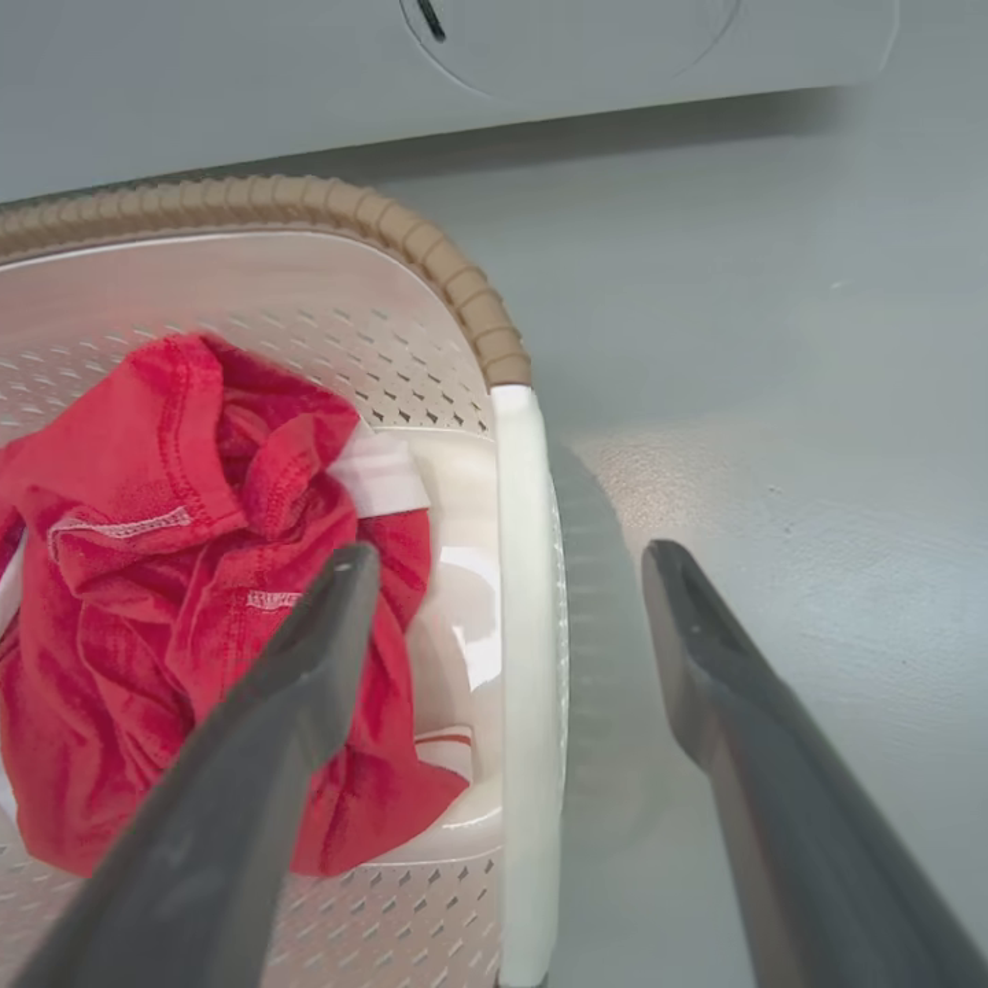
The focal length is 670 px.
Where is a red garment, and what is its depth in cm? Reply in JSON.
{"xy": [174, 498], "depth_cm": 20.7}
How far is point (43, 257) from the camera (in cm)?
19.5
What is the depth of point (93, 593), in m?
0.217
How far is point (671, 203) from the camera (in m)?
0.287
